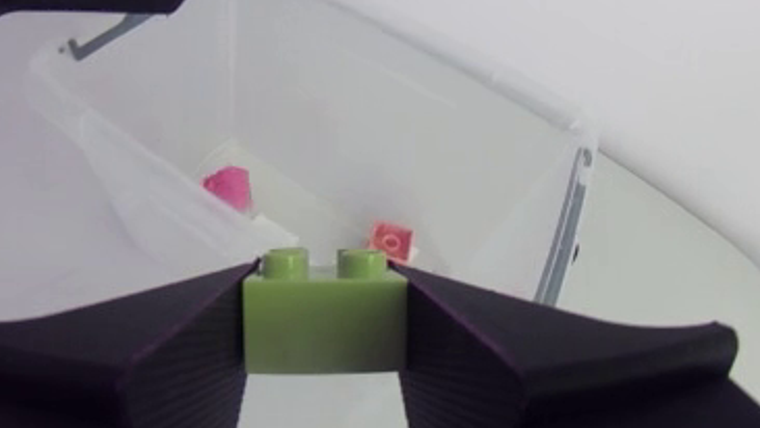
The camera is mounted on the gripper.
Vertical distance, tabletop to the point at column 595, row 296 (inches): 0.0
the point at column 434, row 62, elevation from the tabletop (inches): 6.2
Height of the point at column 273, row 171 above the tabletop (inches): 0.0
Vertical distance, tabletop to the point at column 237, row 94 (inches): 2.3
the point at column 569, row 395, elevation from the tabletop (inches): 11.2
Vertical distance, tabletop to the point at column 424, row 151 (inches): 3.7
